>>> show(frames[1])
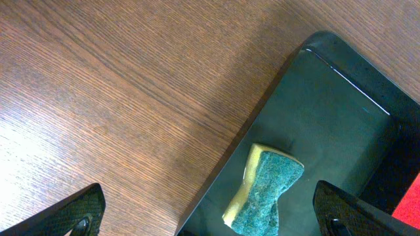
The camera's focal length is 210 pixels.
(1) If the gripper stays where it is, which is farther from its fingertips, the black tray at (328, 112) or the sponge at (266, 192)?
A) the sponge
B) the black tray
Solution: B) the black tray
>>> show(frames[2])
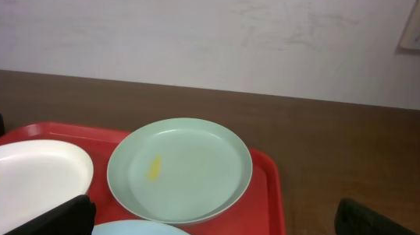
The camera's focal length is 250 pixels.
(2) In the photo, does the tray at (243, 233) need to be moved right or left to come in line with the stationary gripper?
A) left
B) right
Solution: A) left
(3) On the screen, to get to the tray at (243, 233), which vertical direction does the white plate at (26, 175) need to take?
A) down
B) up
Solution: A) down
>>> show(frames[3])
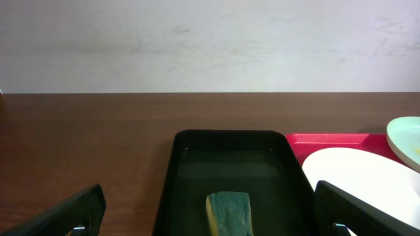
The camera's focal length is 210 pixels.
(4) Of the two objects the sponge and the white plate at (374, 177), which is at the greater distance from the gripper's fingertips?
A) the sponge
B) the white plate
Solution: B) the white plate
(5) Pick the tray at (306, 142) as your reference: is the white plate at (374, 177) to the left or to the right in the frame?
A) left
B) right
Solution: B) right
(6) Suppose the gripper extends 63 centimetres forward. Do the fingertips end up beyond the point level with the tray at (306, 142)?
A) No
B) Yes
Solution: B) Yes
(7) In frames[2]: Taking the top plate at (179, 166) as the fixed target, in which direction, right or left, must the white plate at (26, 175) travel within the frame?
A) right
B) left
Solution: A) right
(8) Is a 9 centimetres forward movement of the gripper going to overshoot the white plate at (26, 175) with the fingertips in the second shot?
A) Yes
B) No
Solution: B) No
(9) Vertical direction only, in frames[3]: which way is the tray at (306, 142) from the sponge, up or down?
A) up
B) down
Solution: A) up
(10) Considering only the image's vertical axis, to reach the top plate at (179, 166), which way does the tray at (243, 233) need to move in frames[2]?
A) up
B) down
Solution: A) up
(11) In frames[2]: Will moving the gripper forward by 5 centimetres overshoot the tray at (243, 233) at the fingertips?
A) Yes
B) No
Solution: B) No
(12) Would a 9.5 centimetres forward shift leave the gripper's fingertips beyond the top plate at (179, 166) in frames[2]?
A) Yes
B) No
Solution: B) No
